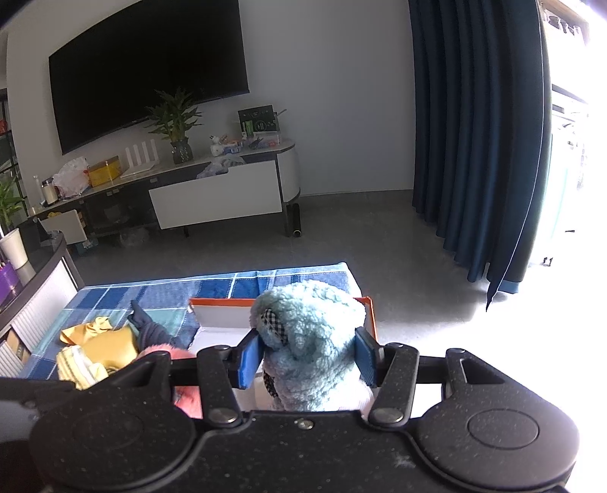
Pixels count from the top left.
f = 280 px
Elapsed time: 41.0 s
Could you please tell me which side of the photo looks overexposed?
The right side looks overexposed, with bright light washing out the floor and the area beyond it.
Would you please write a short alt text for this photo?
A black gripper at a fluffy light blue item above a box, in a living room with a wall-mounted TV and a dark blue curtain.
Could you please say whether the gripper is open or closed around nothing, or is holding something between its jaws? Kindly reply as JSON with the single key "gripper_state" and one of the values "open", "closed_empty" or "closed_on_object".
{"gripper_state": "closed_on_object"}
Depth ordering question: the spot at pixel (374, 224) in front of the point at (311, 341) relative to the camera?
Nope
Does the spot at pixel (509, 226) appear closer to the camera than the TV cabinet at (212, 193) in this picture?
Yep
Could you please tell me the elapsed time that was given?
The elapsed time given is 41.0 s.
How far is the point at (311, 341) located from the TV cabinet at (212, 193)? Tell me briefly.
Estimated: 114.7 cm.
